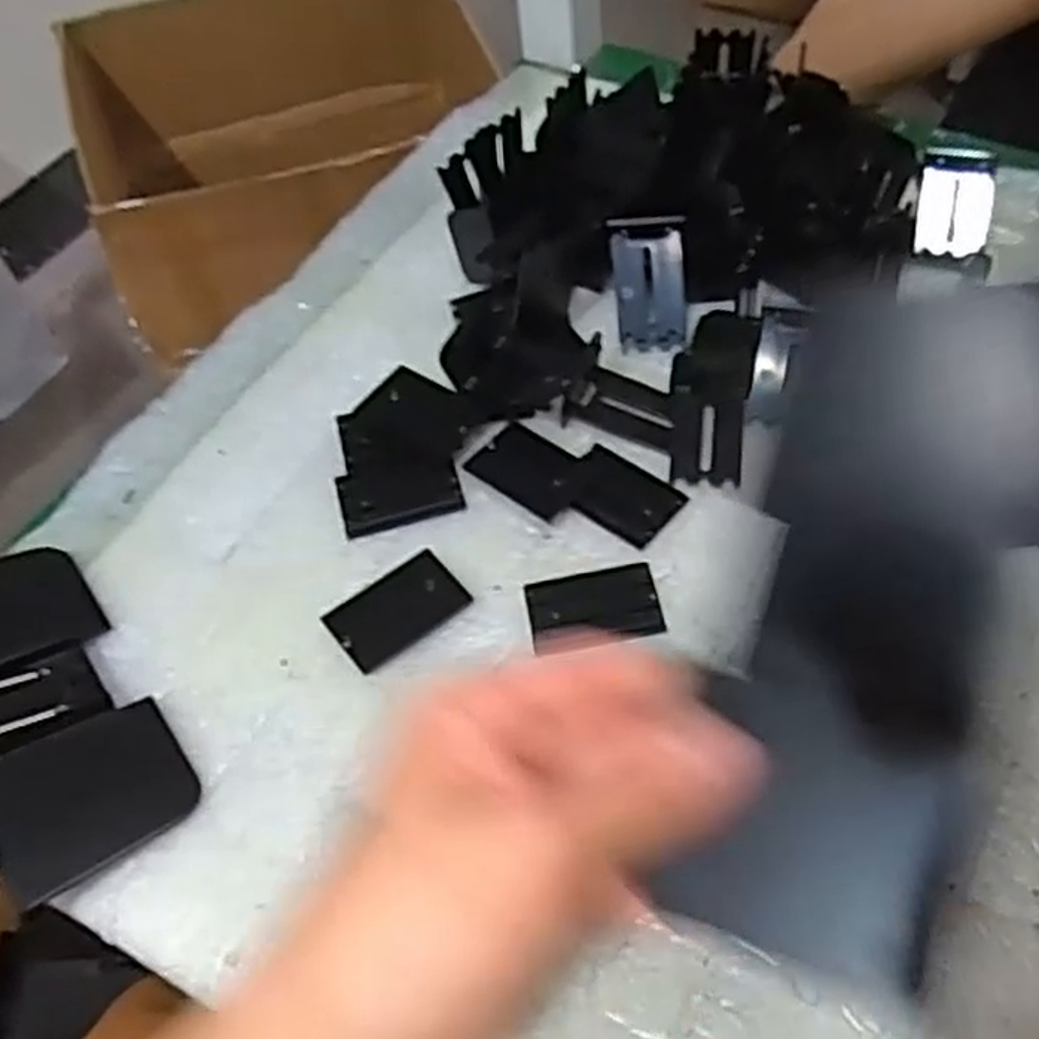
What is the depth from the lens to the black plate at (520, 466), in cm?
45.7
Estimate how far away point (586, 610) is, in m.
0.415
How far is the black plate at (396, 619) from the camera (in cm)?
42.1
